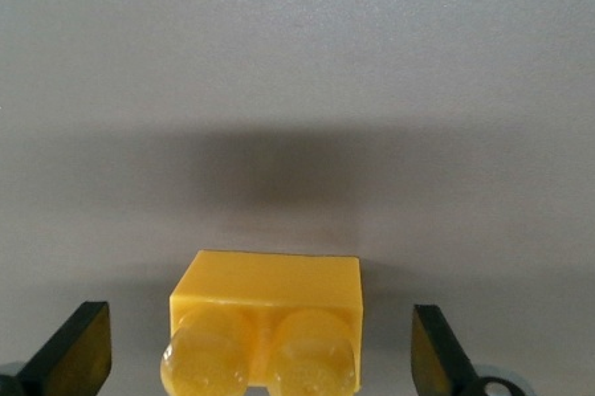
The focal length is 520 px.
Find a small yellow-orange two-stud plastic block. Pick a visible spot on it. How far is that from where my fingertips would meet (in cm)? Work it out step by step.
Where the fingertips would meet: pixel (263, 316), depth ≈ 16.4 cm
Small yellow-orange two-stud plastic block: pixel (272, 321), depth ≈ 16.1 cm
Forward = object depth − fingertip depth = 16.1 − 16.4 = -0.3 cm
Right of the fingertips ≈ 0.3 cm
Down from the fingertips ≈ 0.0 cm
Distance = √(forward² + right² + down²) = √((-0.3)² + 0.3² + 0.0²) = 0.4 cm
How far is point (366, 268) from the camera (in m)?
0.193
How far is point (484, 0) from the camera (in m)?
0.176
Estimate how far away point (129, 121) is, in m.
0.190
